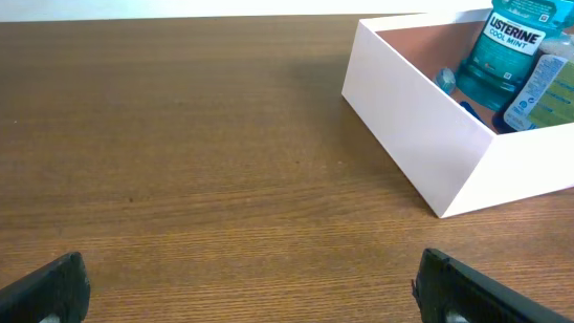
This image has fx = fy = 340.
Operator: Give the lateral move that would center the gripper on the teal mouthwash bottle located at x=539, y=2. I need it in m.
Robot: Looks like 0.272 m to the right.
Operator: Determine the axial distance between the fingertips and the teal mouthwash bottle located at x=539, y=2. I need it in m.
Robot: 0.280 m forward.
Operator: In the wrist image, what vertical offset does the teal mouthwash bottle located at x=539, y=2 have from the end effector's pointing axis, in m?
Robot: Should be 0.056 m up.
